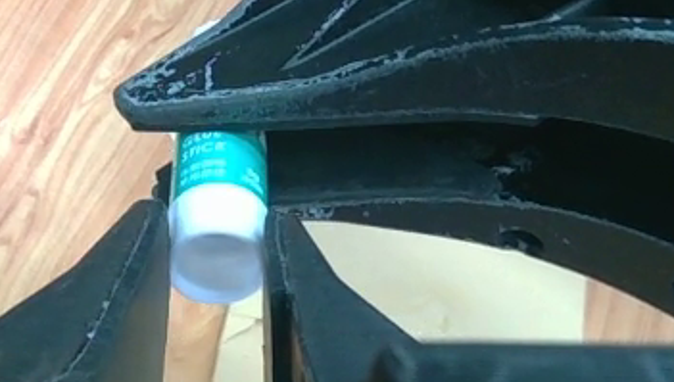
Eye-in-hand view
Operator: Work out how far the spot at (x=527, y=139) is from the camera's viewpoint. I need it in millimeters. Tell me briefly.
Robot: That's 170 mm.
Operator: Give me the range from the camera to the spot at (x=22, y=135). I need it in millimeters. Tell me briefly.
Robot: 355 mm from the camera.
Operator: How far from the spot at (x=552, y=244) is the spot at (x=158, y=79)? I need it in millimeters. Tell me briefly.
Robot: Best guess: 85 mm.
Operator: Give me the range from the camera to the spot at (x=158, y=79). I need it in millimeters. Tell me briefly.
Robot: Roughly 167 mm from the viewpoint.
